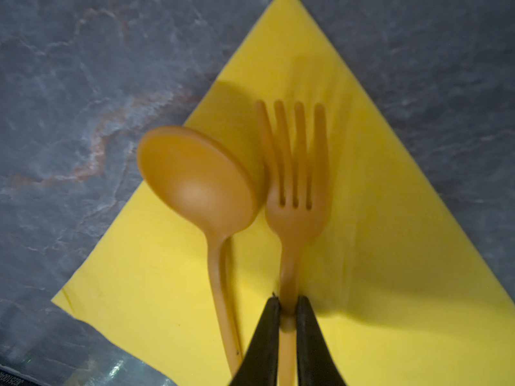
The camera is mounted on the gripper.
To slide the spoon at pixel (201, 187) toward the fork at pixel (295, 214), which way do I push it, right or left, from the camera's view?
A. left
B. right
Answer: B.
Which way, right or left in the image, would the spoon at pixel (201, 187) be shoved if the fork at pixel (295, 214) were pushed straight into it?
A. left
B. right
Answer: A.
